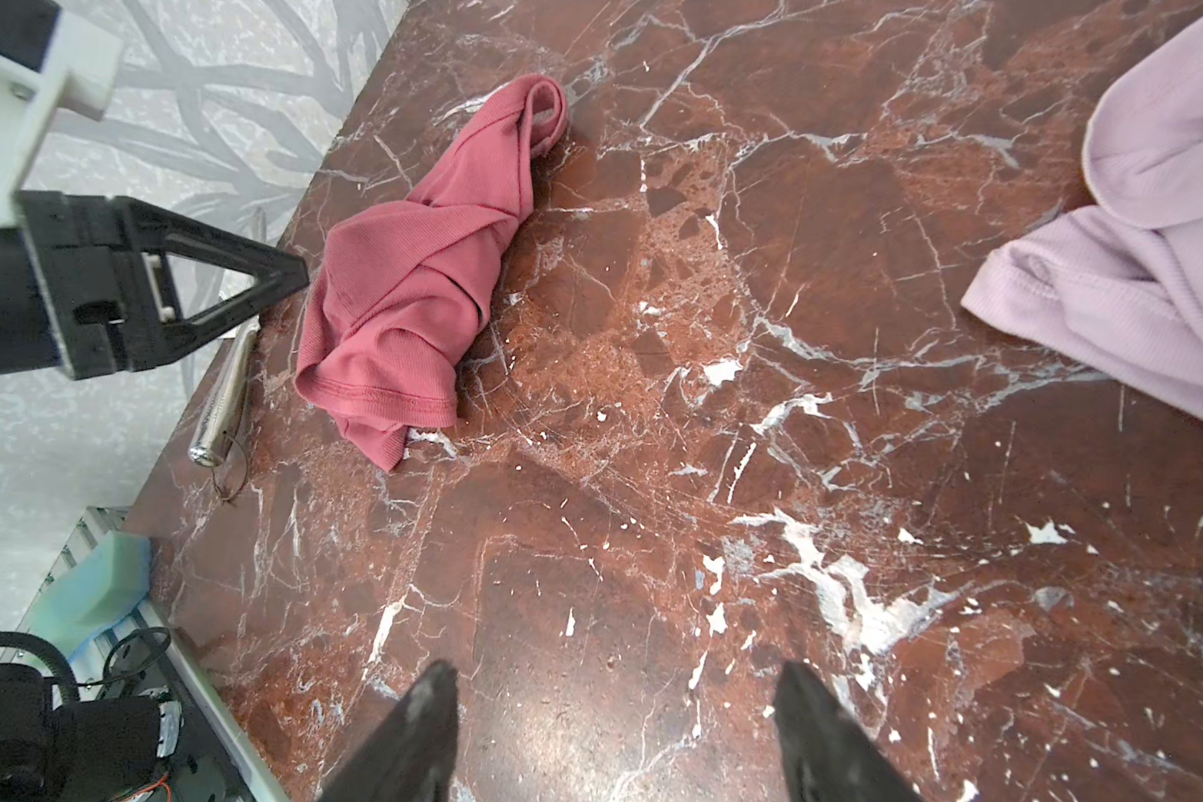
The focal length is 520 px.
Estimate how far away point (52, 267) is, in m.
0.19
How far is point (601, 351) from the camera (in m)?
0.34
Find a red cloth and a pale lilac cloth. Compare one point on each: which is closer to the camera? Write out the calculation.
Red cloth: pixel (410, 264), depth ≈ 34.9 cm
Pale lilac cloth: pixel (1194, 284), depth ≈ 19.7 cm
Comparison: 19.7 < 34.9
Answer: pale lilac cloth
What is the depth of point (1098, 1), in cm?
27.3
